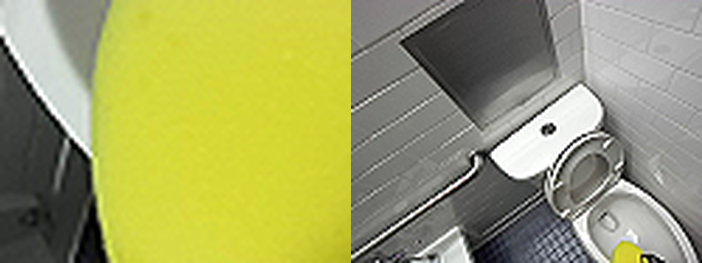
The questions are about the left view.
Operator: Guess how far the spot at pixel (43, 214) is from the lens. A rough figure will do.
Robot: 98 centimetres
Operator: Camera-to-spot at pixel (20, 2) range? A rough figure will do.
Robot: 26 centimetres
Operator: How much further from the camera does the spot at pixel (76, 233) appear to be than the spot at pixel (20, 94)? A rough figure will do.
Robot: 35 centimetres
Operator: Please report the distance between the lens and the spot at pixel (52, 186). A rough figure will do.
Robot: 96 centimetres
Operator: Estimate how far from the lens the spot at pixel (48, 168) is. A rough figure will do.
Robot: 92 centimetres
